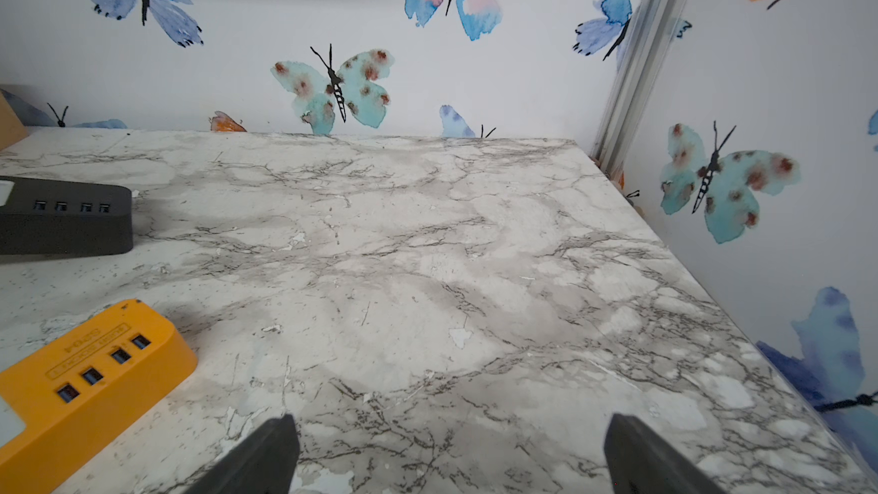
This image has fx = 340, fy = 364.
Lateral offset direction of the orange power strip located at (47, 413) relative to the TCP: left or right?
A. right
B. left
B. left
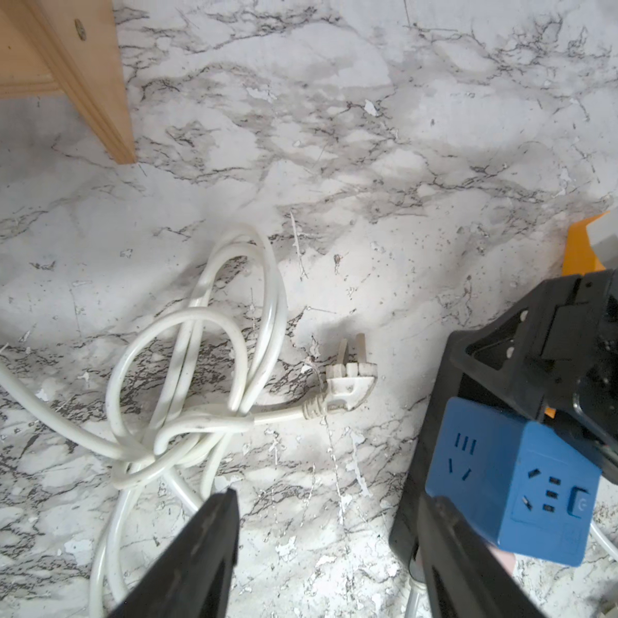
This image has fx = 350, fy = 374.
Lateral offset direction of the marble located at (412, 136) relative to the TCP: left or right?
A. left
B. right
B. right
